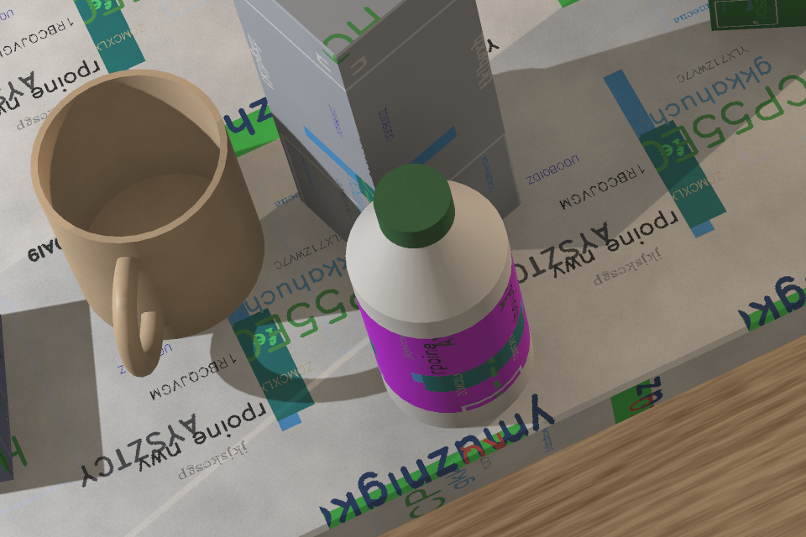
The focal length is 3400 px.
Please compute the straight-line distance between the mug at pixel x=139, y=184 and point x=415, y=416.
About 0.6 ft.
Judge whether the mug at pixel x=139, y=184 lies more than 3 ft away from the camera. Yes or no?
Yes.
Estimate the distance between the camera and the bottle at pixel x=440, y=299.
About 4.3 ft.
